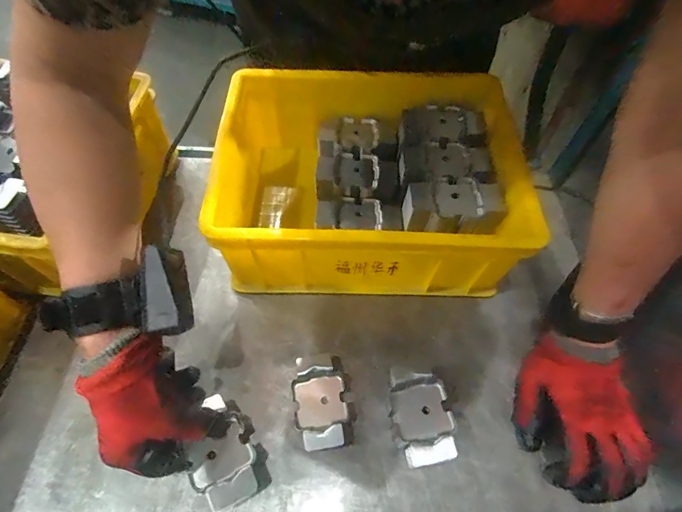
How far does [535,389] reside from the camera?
0.395 meters

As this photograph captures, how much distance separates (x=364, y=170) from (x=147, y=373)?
1.100 ft

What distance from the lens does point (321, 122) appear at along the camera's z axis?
528mm

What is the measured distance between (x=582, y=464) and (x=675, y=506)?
9.6 cm

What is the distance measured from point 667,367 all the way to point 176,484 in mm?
478

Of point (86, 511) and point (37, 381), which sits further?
point (37, 381)

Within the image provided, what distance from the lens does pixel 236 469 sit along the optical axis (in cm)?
32.7

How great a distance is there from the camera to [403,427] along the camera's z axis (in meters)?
0.363

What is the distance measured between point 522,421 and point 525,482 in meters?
0.054

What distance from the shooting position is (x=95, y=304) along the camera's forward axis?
0.288 meters

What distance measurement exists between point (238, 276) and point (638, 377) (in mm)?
443

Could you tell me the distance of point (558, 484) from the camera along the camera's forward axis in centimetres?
35.6

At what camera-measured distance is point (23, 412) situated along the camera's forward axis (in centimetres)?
39.9

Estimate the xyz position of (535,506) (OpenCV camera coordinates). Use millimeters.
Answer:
(182, 235, 362)

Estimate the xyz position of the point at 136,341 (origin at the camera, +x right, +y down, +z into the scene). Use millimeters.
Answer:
(-153, 64, 291)

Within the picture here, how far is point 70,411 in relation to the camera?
1.290 feet

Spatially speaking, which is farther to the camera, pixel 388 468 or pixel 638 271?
pixel 388 468

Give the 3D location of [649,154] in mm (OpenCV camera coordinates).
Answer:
(228, -75, 286)

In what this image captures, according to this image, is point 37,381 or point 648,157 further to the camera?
point 37,381

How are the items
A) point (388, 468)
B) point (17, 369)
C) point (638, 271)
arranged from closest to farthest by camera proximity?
1. point (638, 271)
2. point (388, 468)
3. point (17, 369)

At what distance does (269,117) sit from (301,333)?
294 mm

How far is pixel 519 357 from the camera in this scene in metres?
0.436

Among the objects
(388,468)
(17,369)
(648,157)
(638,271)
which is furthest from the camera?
(17,369)
